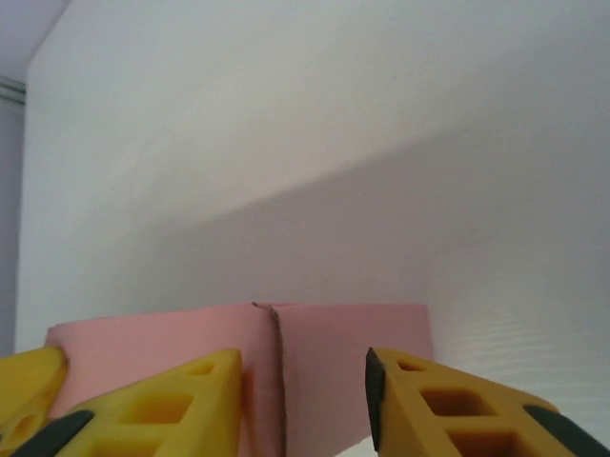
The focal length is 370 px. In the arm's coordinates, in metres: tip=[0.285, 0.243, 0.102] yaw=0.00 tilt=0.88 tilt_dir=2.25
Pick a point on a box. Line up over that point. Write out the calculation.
Box: at (353, 333)
Spot straight below the gripper: (310, 369)
Gap right in the image ≈ -0.001 m
Gap up in the image ≈ 0.006 m
Image right, in the arm's axes = (cos(yaw), sin(yaw)) = (cos(0.00), sin(0.00)) = (1.000, 0.000)
Image up, in the arm's axes = (-sin(yaw), cos(yaw)) = (0.000, 1.000)
Move = gap right · image right + gap up · image up = -0.001 · (1.000, 0.000) + 0.006 · (0.000, 1.000) = (-0.001, 0.006) m
Goal = tip + move = (0.285, 0.243) + (-0.001, 0.006) = (0.284, 0.249) m
Distance to move = √((-0.001)² + 0.006²) = 0.006 m
Lined up already (within 0.02 m)? 0.006 < 0.02, so yes
